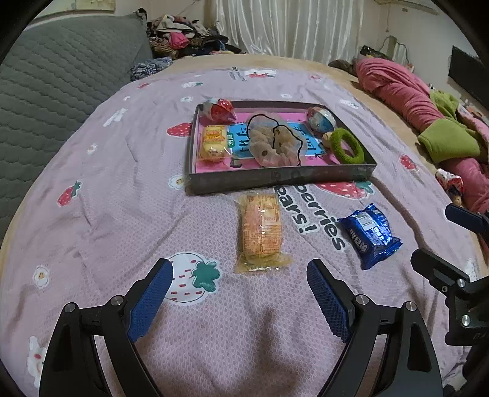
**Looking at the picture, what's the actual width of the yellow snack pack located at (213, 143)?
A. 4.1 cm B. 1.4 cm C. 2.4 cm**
A

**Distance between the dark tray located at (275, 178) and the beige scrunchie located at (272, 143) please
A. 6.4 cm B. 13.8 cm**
A

